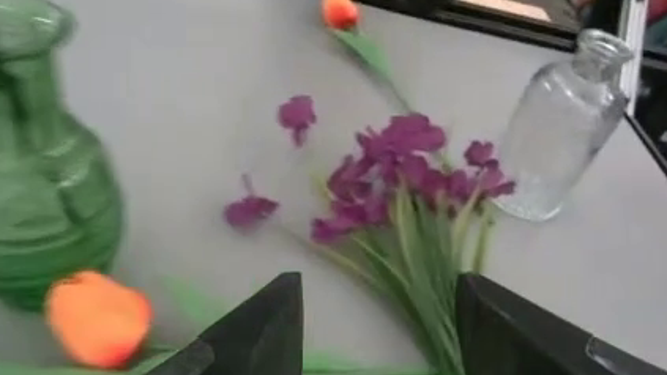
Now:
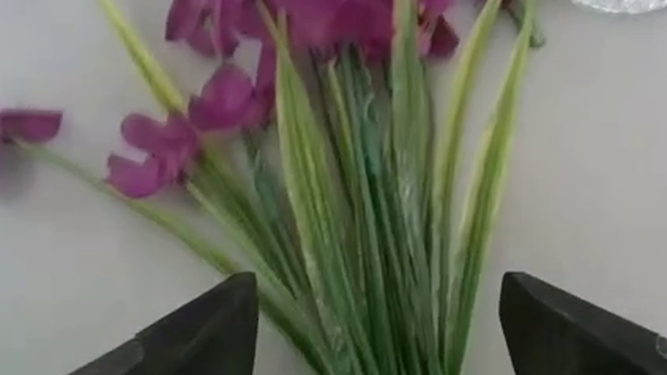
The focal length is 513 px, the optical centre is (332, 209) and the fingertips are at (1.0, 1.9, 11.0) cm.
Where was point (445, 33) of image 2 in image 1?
[451, 210]
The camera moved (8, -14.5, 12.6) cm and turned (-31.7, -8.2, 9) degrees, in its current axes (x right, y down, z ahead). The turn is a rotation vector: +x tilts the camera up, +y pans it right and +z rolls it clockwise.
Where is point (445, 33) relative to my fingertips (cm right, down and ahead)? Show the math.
Match in image 1: (451, 210)
Lens distortion: small
Corrected for the turn = (451, 210) rotated by (31.7, 8.2, -9) degrees = (537, -147)
Parallax in y = -147 − 33 = -180 px
Pixels from centre = -147 − 209 = -356 px
Depth = (focal length × move down − pixels from centre × move ahead) ÷ parallax = (513 × (-14.5) − (-356) × 12.6) ÷ (-180) = (-7438.5 − (-4485.6)) ÷ (-180) = -2952.9 ÷ (-180) = 16.4 cm
Right of the camera = (x − centre x) × depth ÷ focal length = (445 − 332) × 16.4 ÷ 513 = 3.6 cm
Down from the camera = (y − centre y) × depth ÷ focal length = (33 − 209) × 16.4 ÷ 513 = -5.6 cm
From the fingertips = (right, down, depth) − fingertips = (3.6, -5.6, 16.4) − (1.0, 1.9, 11.0) = (2.6, -7.5, 5.4) cm
If I closed now, would that point be between the fingertips? no
